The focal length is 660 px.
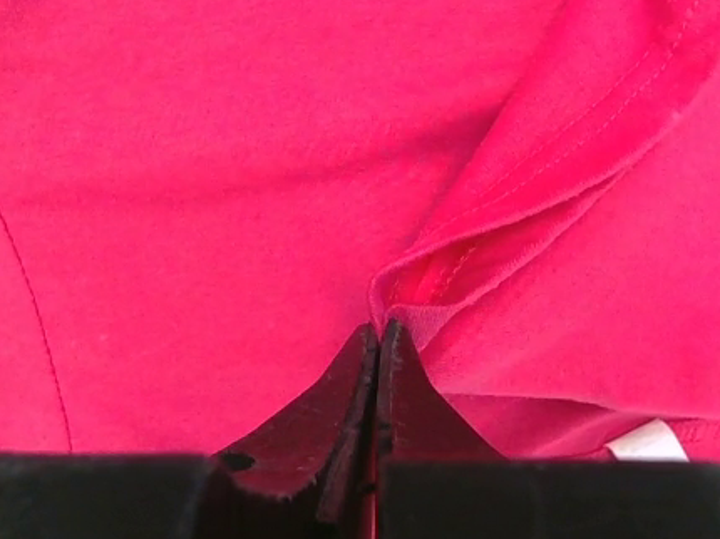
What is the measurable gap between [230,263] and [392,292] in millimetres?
49

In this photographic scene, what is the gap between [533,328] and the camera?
197 mm

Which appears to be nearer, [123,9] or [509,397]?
[123,9]

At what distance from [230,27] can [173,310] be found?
82mm

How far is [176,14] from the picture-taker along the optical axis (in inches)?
6.93

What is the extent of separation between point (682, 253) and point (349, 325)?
11.0 centimetres

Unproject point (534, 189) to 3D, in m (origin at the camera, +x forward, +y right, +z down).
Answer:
(0.183, 0.050, -0.023)

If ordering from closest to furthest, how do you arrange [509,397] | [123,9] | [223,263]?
[123,9] → [223,263] → [509,397]

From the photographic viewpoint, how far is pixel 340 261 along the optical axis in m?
0.20

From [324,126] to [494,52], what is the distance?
56mm

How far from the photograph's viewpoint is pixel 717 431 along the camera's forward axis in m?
0.25

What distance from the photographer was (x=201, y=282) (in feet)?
0.65

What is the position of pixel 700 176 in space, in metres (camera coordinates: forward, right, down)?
(0.202, 0.108, -0.030)

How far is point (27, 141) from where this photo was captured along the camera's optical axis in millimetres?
177

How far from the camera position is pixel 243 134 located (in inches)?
7.36

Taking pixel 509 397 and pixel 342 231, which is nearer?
pixel 342 231

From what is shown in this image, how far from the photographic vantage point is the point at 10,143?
176 mm

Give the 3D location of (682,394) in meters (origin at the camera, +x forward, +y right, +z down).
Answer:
(0.216, 0.109, 0.042)

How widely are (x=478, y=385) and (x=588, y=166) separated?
7.3cm

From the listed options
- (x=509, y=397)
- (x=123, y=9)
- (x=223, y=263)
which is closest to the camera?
(x=123, y=9)

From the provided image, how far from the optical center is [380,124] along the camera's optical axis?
193mm

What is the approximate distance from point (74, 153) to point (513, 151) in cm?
12.2

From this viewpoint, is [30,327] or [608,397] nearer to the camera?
[30,327]
